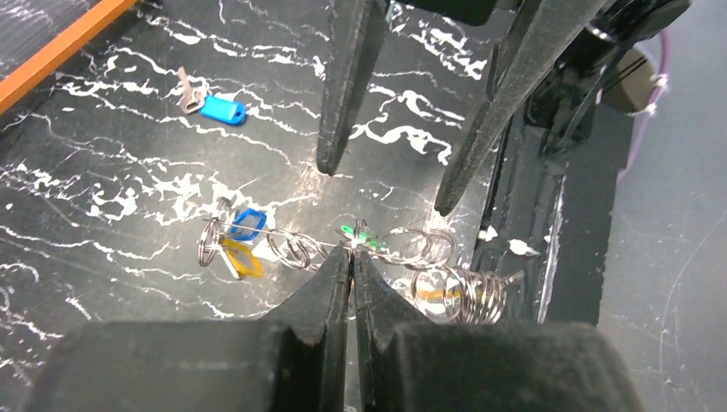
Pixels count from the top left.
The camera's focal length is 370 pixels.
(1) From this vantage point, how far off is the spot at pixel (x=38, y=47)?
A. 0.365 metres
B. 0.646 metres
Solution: A
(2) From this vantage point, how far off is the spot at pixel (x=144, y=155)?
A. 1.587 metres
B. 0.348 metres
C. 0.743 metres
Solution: B
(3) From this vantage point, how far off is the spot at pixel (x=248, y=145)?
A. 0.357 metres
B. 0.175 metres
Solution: A
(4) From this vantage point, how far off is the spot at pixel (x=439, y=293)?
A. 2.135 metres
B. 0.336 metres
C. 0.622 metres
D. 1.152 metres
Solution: B
